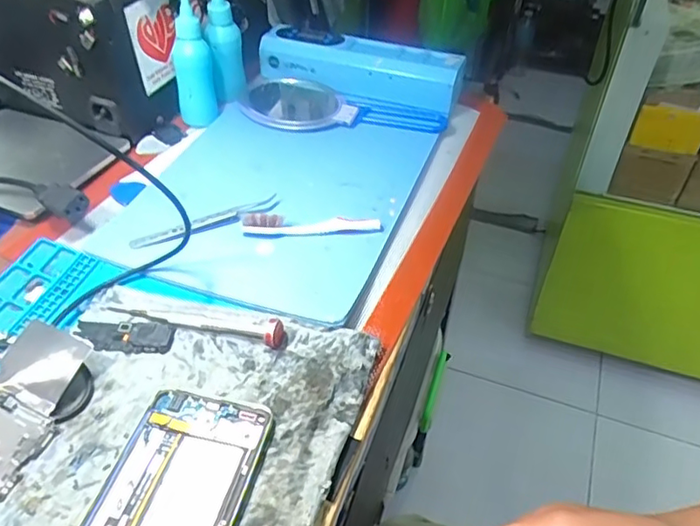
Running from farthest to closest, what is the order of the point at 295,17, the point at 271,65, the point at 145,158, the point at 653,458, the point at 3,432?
1. the point at 653,458
2. the point at 295,17
3. the point at 271,65
4. the point at 145,158
5. the point at 3,432

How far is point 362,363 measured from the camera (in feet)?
1.203

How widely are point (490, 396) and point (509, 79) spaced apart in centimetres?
159.1

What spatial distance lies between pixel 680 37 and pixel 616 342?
0.635m

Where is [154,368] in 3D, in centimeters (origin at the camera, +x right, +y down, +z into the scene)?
(-12.1, 6.5, 36.3)

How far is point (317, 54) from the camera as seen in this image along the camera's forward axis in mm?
599

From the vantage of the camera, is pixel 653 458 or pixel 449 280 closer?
pixel 449 280

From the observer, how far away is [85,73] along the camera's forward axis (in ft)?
1.649

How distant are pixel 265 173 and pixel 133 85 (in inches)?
5.57

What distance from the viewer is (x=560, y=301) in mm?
1239

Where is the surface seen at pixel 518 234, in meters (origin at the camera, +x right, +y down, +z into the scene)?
(0.509, -0.085, 1.754)

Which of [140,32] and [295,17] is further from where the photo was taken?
[295,17]

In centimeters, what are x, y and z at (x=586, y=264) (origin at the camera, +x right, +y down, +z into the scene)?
(47.2, 0.3, 116.5)

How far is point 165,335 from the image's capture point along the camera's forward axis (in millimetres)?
377

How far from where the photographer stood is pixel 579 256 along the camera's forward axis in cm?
115.6

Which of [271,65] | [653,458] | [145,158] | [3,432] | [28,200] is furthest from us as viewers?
[653,458]

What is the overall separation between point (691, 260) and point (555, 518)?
102.6 centimetres

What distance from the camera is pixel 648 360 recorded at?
131.2 cm

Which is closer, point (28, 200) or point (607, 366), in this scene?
point (28, 200)

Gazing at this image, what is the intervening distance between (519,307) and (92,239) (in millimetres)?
1253

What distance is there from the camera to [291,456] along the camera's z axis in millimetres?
323

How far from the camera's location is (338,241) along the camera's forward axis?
44.3cm

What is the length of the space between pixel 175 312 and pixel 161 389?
57 mm
